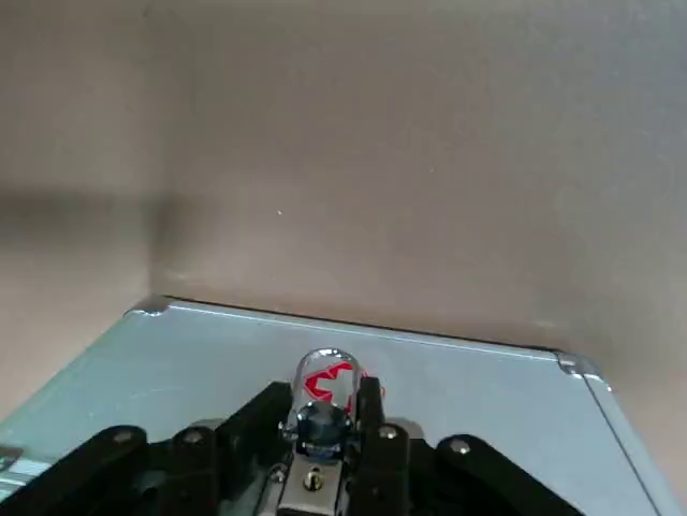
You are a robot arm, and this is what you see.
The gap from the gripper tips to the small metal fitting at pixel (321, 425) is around 2.4 centimeters.
